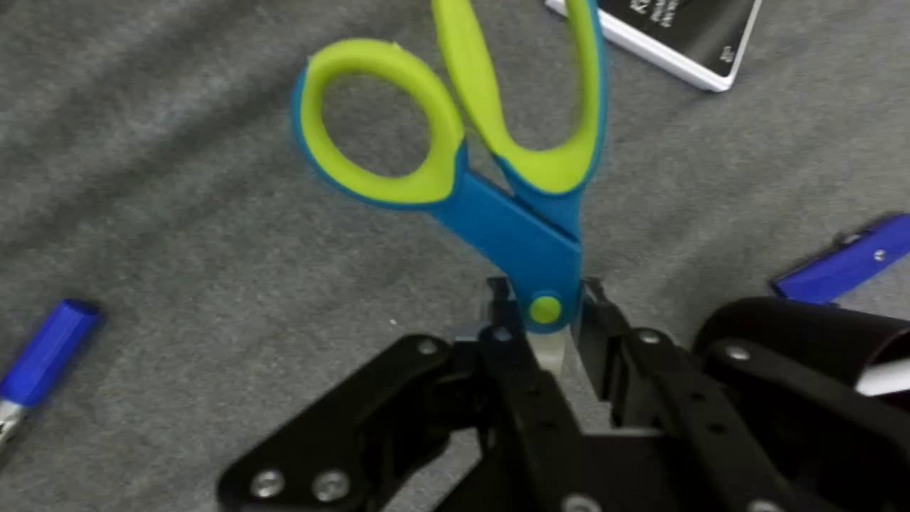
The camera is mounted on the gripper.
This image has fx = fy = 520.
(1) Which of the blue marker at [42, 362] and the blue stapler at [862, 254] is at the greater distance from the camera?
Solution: The blue stapler.
